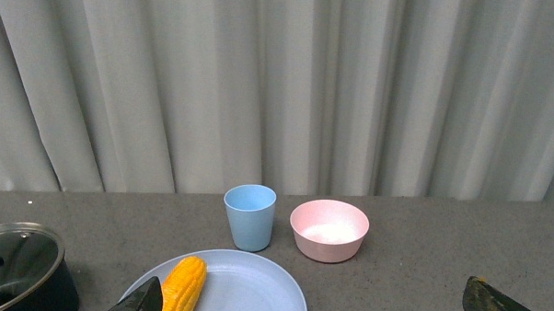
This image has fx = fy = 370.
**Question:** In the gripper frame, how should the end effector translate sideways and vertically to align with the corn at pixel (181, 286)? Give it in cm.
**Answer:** Move 11.9 cm left and 23.0 cm down.

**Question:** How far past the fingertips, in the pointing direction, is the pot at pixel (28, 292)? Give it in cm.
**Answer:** 19.8 cm in the pointing direction.

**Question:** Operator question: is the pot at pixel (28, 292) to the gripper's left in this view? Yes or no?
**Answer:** yes

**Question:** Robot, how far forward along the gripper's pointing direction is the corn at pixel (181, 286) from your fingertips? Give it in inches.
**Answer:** About 9.8 in, forward only.

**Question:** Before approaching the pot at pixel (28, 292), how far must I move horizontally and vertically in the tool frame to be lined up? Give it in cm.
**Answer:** The gripper should go 25.9 cm left and 19.3 cm down.

